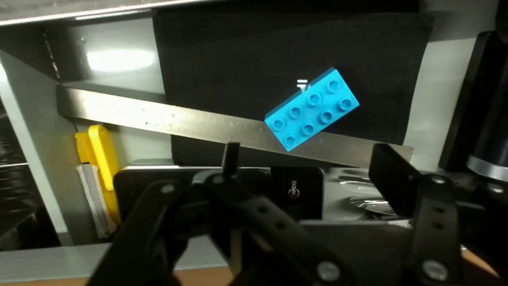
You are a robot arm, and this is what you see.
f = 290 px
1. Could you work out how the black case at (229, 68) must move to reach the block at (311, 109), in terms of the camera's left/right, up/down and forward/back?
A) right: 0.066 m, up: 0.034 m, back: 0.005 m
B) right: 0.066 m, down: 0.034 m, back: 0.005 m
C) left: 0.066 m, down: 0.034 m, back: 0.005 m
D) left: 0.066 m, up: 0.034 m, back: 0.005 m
B)
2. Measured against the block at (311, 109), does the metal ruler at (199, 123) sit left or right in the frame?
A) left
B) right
A)
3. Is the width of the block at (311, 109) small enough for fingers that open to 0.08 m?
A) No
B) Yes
B)
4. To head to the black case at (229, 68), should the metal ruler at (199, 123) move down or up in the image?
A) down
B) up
B)
